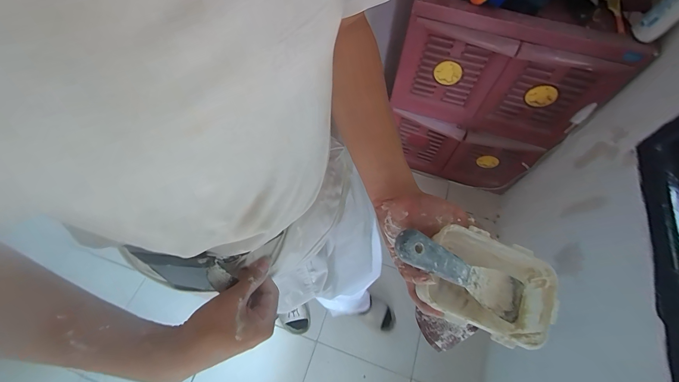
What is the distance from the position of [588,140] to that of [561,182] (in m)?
0.22

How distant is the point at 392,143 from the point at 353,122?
0.06 m

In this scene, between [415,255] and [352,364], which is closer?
[415,255]

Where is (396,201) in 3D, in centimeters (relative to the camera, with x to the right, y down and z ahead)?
(7.0, 1.3, 36.7)

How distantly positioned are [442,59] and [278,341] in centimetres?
123.7

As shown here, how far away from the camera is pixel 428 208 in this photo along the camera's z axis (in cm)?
36.0

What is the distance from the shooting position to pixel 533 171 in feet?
4.26

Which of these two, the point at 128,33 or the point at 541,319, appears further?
the point at 541,319

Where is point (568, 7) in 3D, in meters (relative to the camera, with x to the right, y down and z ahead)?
(0.692, -0.555, 0.898)

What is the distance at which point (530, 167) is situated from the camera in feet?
4.21

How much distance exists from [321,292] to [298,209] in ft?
0.76

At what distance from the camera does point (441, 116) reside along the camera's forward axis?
121.0 centimetres

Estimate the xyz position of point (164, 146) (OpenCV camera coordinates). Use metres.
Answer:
(-0.099, -0.025, 0.169)

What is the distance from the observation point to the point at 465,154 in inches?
53.84

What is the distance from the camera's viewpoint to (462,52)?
3.168 feet

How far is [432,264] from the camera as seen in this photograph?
0.30 meters

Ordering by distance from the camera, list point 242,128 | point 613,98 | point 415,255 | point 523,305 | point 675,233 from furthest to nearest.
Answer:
point 613,98, point 675,233, point 523,305, point 415,255, point 242,128

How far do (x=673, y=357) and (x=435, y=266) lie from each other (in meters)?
0.66

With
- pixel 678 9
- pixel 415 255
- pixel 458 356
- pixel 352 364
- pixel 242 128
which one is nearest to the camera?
pixel 242 128

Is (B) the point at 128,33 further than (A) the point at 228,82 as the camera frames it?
No

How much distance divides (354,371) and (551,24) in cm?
132.3

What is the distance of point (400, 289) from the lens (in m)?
1.31

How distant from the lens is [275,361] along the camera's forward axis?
46.89 inches
